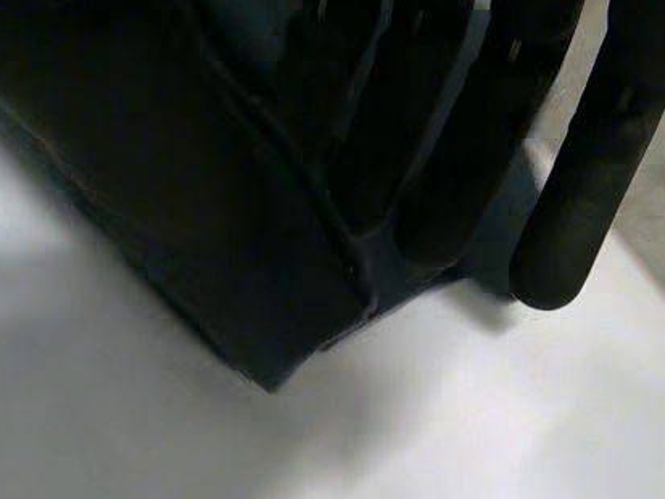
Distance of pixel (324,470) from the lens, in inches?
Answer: 6.4 inches
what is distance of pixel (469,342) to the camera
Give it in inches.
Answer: 9.9 inches
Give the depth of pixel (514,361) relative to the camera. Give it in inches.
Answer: 10.4 inches
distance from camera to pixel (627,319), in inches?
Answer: 16.2 inches
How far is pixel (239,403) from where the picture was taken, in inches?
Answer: 6.3 inches
